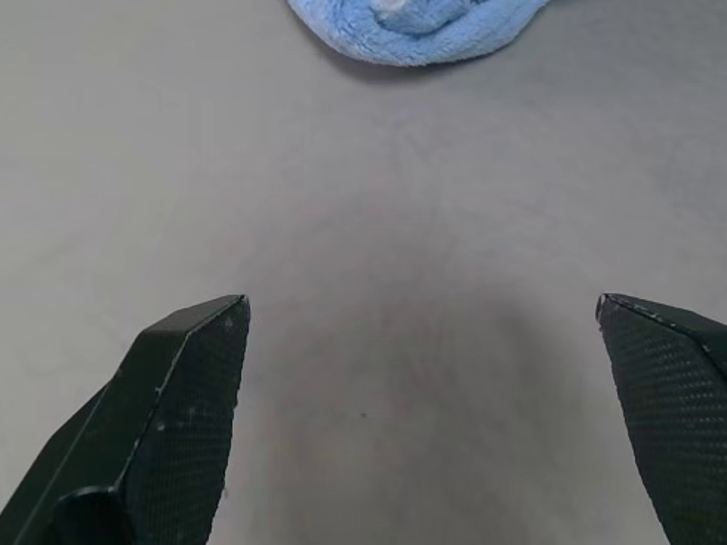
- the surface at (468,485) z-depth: 14.6 cm
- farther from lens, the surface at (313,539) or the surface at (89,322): The surface at (89,322)
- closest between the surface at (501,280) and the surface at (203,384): The surface at (203,384)
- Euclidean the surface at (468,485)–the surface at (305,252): 8.5 cm
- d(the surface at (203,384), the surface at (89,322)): 11.4 cm
